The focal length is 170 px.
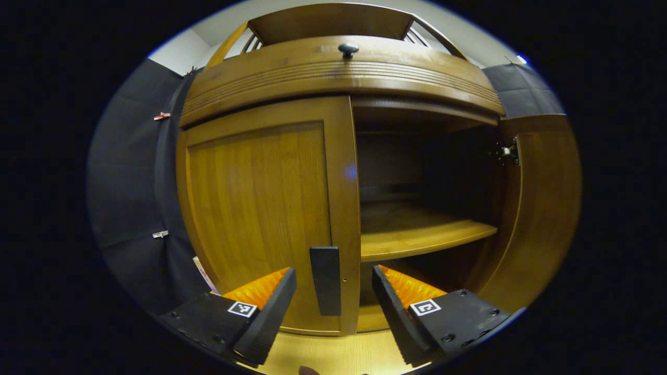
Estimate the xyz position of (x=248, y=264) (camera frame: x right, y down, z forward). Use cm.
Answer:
(-12.5, 12.8, 20.3)

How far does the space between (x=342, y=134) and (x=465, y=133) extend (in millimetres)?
312

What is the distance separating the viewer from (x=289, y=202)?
7.29 inches

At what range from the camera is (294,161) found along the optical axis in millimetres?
178

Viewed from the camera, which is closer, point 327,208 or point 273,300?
point 273,300

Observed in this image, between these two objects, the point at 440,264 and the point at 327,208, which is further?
the point at 440,264

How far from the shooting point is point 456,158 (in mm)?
323

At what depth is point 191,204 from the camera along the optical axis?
0.19 metres

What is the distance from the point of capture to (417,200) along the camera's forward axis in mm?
523

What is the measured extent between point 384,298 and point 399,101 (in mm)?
230

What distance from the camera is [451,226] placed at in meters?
0.26

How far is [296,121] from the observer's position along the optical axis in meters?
0.17

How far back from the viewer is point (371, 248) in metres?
0.23

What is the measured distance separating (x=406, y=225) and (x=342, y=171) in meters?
0.22

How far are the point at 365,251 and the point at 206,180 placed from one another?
0.835 ft

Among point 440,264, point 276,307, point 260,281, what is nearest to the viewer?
point 276,307

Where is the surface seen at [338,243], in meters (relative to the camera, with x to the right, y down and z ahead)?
(0.008, 0.073, 0.189)

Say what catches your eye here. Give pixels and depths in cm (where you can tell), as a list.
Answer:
- bare wooden shelf [417, 234]: 25.6 cm
- cabinet [338, 73]: 15.4 cm
- small dark knob [347, 50]
